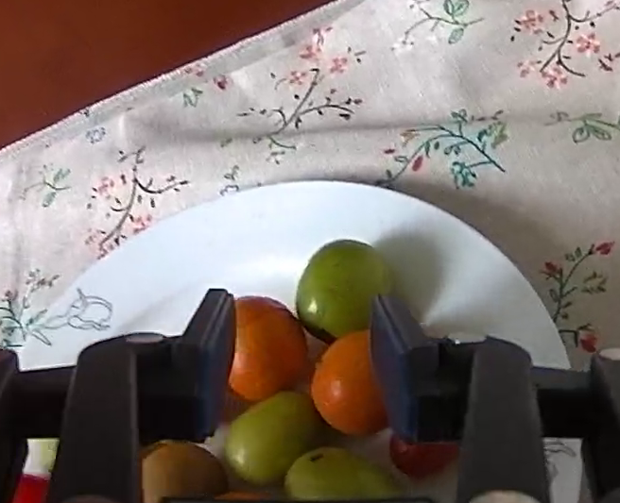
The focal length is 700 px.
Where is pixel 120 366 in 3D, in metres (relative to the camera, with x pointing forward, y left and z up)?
(0.089, 0.024, -0.015)

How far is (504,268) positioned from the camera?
0.208 meters

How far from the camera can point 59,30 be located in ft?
1.011

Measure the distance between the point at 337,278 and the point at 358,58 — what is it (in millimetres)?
137

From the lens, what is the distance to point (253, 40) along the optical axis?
0.326 m

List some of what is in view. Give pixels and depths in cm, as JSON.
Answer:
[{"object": "plate", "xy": [164, 263], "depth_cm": 26.6}, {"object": "orange", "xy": [349, 381], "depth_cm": 19.1}]

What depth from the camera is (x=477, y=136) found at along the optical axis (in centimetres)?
25.0

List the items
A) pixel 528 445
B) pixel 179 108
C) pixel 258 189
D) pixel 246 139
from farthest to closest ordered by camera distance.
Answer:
pixel 179 108 → pixel 246 139 → pixel 258 189 → pixel 528 445

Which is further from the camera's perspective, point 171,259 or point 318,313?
point 171,259

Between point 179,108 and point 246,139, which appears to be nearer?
point 246,139

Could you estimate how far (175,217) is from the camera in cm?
27.3

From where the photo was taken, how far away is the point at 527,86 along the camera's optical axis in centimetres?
26.6

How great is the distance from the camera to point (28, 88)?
0.331 m

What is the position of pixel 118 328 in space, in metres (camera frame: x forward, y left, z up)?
(0.258, 0.071, -0.030)

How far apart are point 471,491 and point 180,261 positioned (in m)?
0.210

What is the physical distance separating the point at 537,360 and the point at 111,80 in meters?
0.248

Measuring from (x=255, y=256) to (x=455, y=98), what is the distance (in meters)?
0.102

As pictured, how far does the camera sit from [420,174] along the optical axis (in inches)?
9.96
